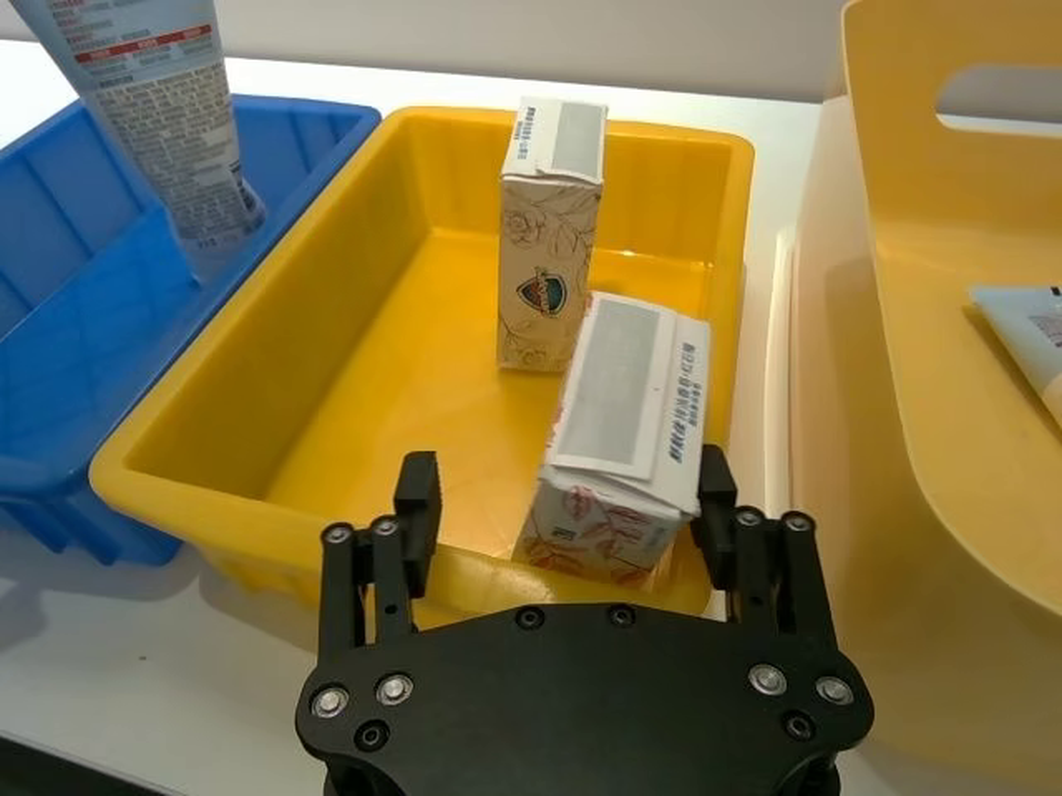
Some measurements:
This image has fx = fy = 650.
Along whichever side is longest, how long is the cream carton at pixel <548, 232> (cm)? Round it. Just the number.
10
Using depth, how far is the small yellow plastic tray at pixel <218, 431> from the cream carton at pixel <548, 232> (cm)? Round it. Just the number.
13
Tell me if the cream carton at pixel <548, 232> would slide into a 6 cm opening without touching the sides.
yes
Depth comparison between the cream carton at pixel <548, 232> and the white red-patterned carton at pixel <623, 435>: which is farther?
cream carton
